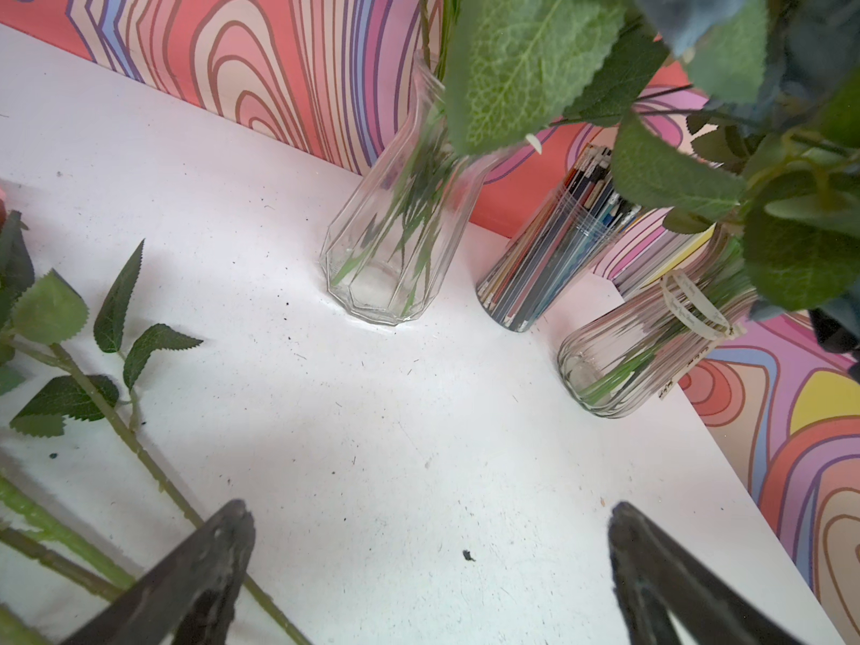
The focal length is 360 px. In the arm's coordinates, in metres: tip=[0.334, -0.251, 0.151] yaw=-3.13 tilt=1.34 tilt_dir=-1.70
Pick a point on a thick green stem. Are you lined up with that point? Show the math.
Thick green stem: at (0, 529)
Where the gripper would land if lowered vertically: (277, 617)
Error right in the picture ≈ -0.118 m
Error up in the picture ≈ 0.016 m
Picture right, in the arm's axes = (cos(yaw), sin(yaw)) = (cos(-3.13), sin(-3.13)) = (-1.000, -0.012)
Picture up, in the arm's axes = (-sin(yaw), cos(yaw)) = (0.012, -1.000)
Move = error right * picture right + error up * picture up = -0.118 * (-1.000, -0.012) + 0.016 * (0.012, -1.000) = (0.118, -0.015) m
Target = tip + move = (0.334, -0.251) + (0.118, -0.015) = (0.452, -0.266) m
Distance to move = sqrt(0.118^2 + (-0.015)^2) = 0.119 m
Lined up (within 0.02 m)? 0.119 >= 0.02, so no
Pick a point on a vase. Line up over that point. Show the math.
Vase: at (623, 359)
Where the gripper would land if lowered vertically: (277, 617)
Error right in the picture ≈ 0.267 m
Error up in the picture ≈ 0.208 m
Picture right, in the arm's axes = (cos(yaw), sin(yaw)) = (cos(-3.13), sin(-3.13)) = (-1.000, -0.012)
Picture up, in the arm's axes = (-sin(yaw), cos(yaw)) = (0.012, -1.000)
Move = error right * picture right + error up * picture up = 0.267 * (-1.000, -0.012) + 0.208 * (0.012, -1.000) = (-0.265, -0.211) m
Target = tip + move = (0.334, -0.251) + (-0.265, -0.211) = (0.069, -0.462) m
Distance to move = sqrt((-0.265)^2 + (-0.211)^2) = 0.339 m
Lined up before moving (within 0.02 m)? 0.339 >= 0.02, so no
